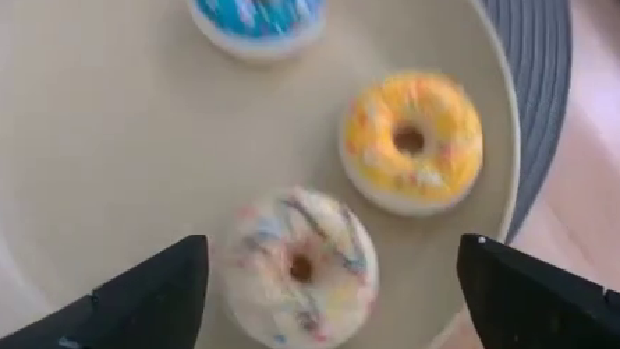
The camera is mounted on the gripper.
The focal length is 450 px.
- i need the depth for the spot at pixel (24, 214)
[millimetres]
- 144 millimetres
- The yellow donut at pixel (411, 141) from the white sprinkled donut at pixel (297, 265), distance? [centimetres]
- 5.9 centimetres
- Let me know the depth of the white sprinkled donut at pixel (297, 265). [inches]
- 5.6 inches
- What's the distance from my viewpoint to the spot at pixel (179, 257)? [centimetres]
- 9.1 centimetres
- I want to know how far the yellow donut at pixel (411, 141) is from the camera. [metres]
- 0.160 metres
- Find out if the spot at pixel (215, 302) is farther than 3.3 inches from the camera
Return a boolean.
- true
